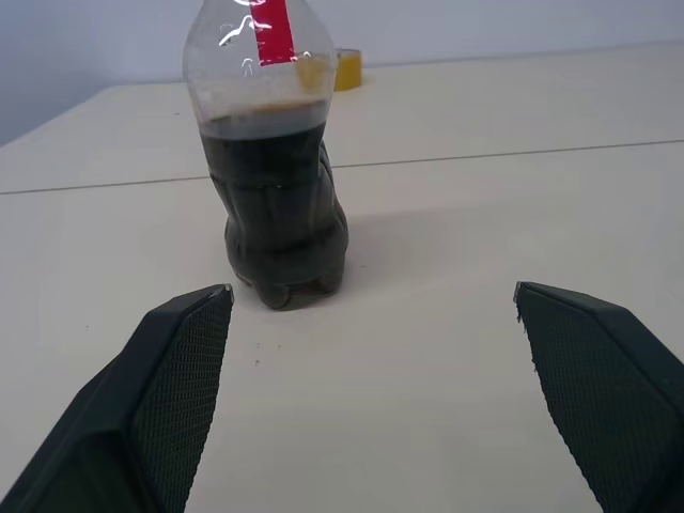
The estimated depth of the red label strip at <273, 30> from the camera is 15.1 cm.
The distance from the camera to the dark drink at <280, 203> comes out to 16.9 cm.
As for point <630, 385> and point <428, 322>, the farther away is point <428, 322>.
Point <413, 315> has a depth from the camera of 18.2 cm.
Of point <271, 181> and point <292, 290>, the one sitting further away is point <292, 290>.
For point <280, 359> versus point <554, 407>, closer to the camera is point <554, 407>.
